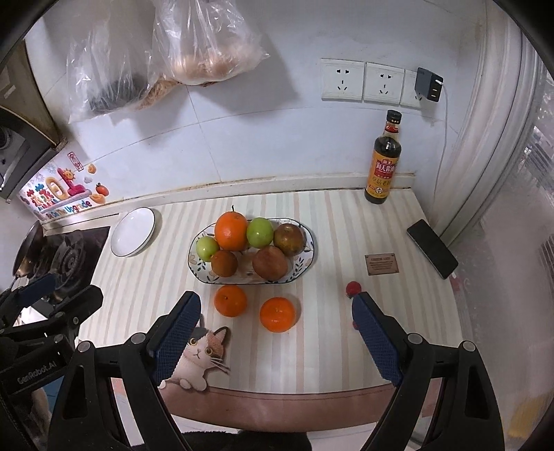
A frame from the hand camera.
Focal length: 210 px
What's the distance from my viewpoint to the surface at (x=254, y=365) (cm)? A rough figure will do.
34 centimeters.
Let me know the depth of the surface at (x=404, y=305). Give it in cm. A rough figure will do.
Roughly 36 centimeters from the viewpoint.
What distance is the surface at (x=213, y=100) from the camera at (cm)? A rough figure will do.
It's 36 centimeters away.
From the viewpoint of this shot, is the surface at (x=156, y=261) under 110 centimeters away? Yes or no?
yes
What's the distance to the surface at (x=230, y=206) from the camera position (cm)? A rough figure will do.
Roughly 57 centimeters.
